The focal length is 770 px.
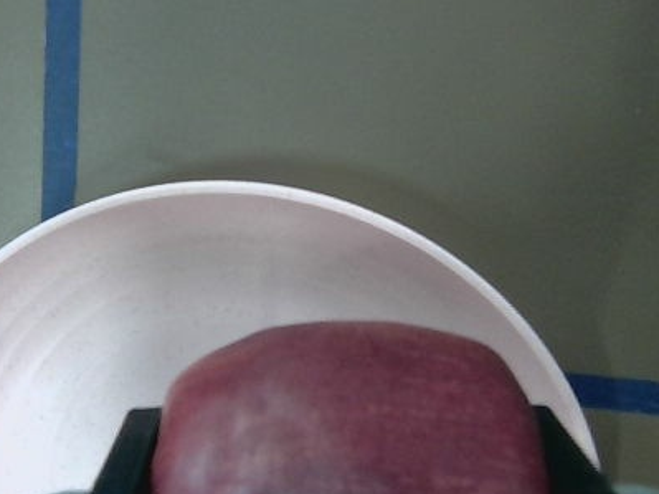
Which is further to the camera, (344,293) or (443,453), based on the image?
(344,293)

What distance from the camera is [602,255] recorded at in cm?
21.5

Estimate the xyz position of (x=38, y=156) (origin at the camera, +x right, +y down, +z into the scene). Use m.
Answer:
(-0.082, -0.026, 0.214)

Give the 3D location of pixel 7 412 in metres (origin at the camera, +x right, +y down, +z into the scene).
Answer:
(-0.093, 0.048, 0.217)

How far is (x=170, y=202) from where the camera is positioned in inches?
7.55

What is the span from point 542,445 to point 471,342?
0.02 metres

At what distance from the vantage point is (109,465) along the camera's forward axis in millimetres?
125

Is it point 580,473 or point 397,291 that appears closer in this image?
point 580,473

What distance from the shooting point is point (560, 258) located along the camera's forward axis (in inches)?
8.47

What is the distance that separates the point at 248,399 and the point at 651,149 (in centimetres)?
13.7

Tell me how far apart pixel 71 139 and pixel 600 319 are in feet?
0.51

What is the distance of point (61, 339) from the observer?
0.700 ft

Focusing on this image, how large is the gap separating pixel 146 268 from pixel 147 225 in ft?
0.05

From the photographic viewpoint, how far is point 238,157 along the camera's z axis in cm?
21.3

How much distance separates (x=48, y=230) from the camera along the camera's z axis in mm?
192

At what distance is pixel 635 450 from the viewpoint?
8.84 inches

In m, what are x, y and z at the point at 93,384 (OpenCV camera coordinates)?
(-0.068, 0.039, 0.218)

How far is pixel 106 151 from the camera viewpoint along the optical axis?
213mm

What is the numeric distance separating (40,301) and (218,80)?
0.08 meters

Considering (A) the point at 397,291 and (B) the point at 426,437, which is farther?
(A) the point at 397,291

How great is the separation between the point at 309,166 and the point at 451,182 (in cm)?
3.9
